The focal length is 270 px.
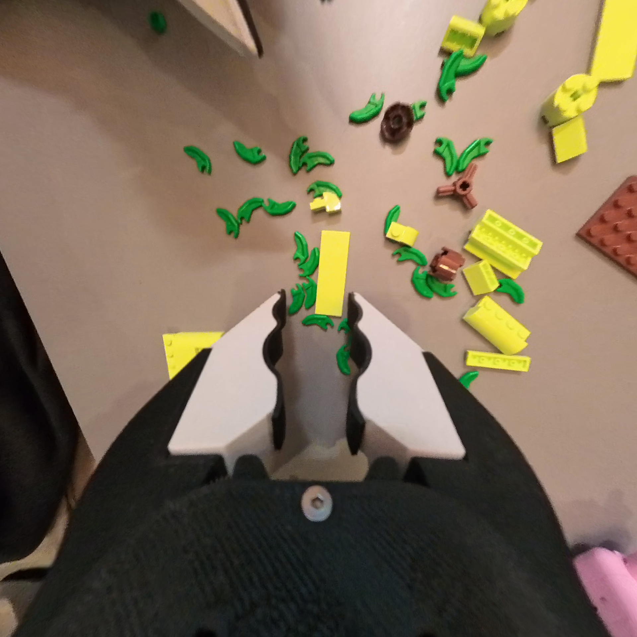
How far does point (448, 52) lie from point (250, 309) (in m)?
0.167

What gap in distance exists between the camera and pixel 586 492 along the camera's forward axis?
16.3cm

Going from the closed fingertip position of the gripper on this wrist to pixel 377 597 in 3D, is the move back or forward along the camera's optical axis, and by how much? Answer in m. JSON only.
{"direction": "back", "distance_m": 0.113}

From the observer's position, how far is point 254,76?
5.61 inches

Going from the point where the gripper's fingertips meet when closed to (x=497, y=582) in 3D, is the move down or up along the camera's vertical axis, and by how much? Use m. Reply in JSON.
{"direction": "down", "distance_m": 0.055}

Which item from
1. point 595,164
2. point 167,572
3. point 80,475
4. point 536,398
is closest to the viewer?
point 167,572

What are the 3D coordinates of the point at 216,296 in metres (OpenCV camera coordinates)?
(-0.066, -0.014, 0.171)

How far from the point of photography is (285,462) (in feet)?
0.618

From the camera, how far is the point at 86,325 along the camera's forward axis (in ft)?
0.617

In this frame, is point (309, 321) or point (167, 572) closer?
point (167, 572)

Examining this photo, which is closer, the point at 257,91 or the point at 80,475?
the point at 257,91

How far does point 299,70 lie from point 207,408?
6.63 inches

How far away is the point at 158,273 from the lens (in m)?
0.173

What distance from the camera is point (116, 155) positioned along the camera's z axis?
16.1 centimetres

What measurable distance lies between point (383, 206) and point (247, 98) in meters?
0.094

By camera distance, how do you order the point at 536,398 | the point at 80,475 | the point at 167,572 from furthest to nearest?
the point at 80,475
the point at 536,398
the point at 167,572

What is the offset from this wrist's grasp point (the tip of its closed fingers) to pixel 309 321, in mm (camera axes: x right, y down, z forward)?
(-5, 17, 11)

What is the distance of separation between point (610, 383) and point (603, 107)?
0.140 metres

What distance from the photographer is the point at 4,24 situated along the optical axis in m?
0.154

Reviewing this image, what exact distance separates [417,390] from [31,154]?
0.259m

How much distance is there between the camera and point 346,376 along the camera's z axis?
0.558 ft

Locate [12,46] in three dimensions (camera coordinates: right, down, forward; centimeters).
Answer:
(-17.9, -15.8, 15.6)

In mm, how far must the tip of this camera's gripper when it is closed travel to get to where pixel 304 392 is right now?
69

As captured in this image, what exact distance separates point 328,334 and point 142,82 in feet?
0.584

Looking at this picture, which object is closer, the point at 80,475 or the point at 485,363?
the point at 485,363

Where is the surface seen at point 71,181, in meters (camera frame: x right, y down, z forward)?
(-0.155, -0.086, 0.168)

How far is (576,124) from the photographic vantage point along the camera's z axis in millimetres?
122
